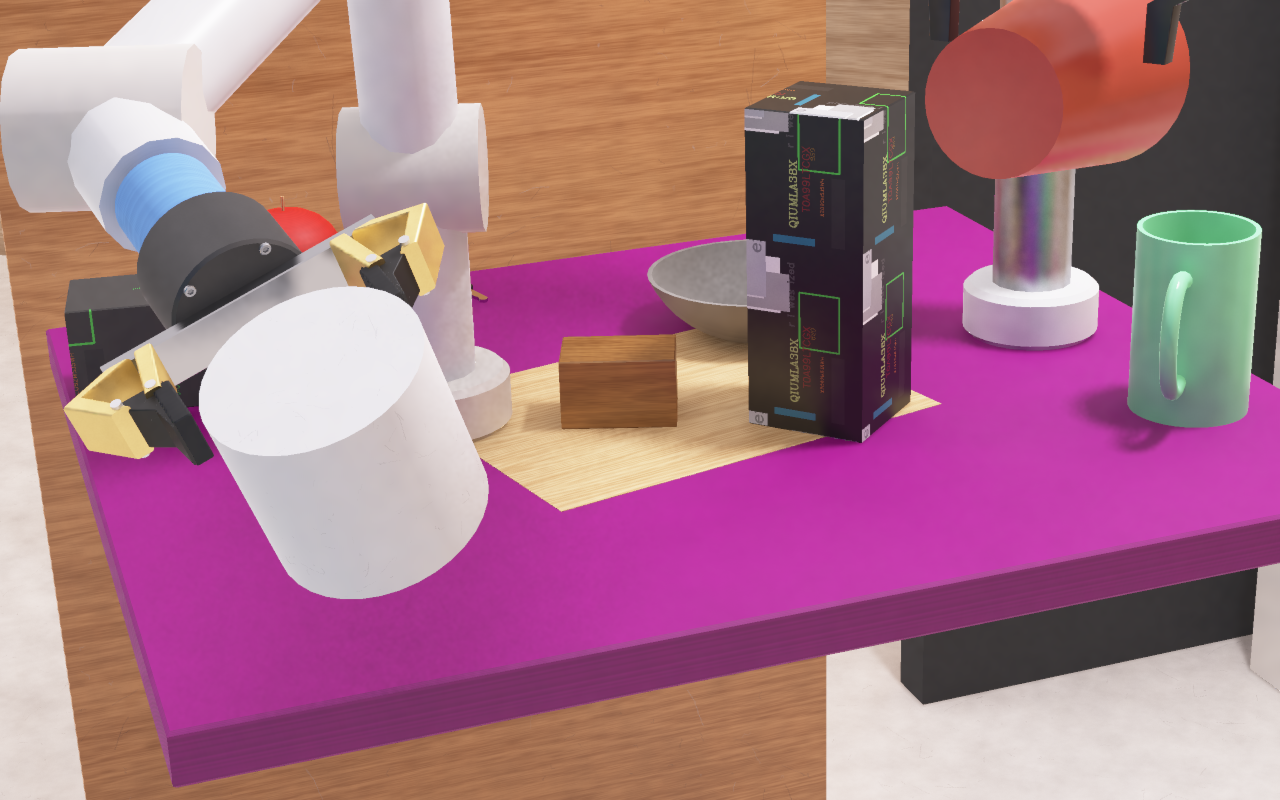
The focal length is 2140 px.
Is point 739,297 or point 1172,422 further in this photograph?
point 739,297

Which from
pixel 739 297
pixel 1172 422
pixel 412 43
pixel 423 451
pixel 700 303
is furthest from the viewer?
pixel 739 297

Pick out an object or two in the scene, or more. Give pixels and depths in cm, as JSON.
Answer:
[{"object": "mug", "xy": [1193, 317], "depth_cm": 123.6}, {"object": "block", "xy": [618, 381], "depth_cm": 127.6}]

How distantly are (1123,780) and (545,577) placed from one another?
1512 millimetres

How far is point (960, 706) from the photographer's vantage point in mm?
2614

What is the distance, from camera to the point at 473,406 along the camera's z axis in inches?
49.67

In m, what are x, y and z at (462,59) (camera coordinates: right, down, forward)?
(-0.149, -0.286, 1.799)

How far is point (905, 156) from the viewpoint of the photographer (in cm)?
124.3

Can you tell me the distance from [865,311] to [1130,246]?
1348 millimetres

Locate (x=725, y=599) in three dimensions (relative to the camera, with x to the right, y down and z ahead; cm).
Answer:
(4.3, 10.0, 107.2)

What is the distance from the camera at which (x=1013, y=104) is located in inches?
34.41

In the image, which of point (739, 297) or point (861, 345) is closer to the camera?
point (861, 345)

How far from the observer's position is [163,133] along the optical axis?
926 mm

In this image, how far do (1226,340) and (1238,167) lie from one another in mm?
1337

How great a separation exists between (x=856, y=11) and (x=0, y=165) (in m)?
2.29

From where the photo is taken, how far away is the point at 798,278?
123.7cm

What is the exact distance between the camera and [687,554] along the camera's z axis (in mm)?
1122

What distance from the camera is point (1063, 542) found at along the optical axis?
3.677 feet
